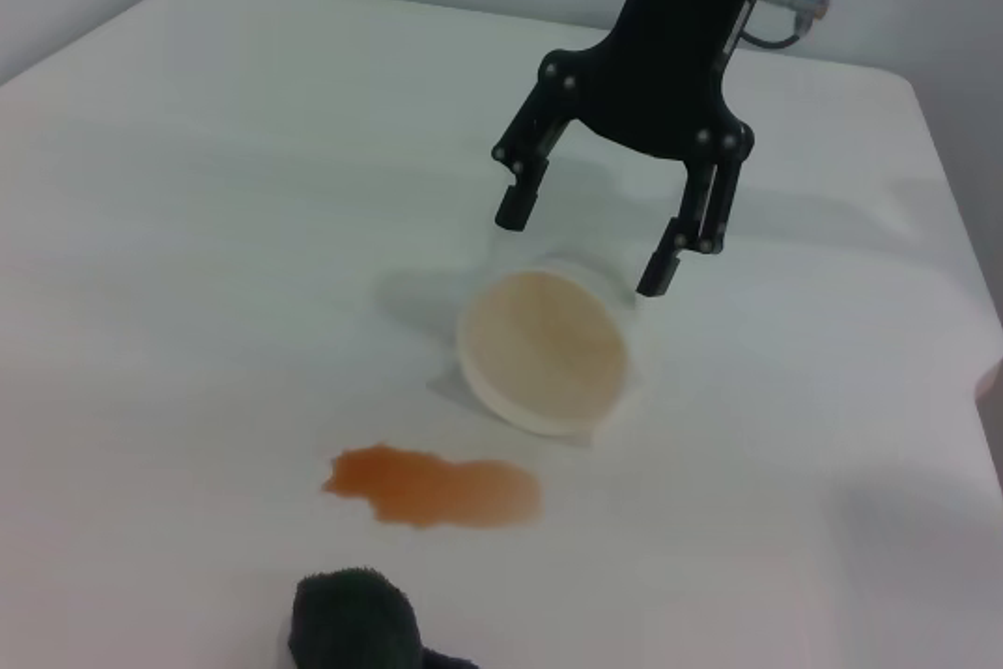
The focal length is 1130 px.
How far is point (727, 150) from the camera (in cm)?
47.2
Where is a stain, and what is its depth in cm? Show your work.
Position in the image: (419, 490)
Opposite edges: (332, 475), (539, 506)
Apparent span = √((539 - 332)² + (506 - 475)²) = 209 px
Physical span ≈ 7.9 cm
Distance = focal length × physical span / apparent span = 1130 × 7.9 / 209 = 42.7 cm
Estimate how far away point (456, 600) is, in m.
0.384
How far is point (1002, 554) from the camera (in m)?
0.430
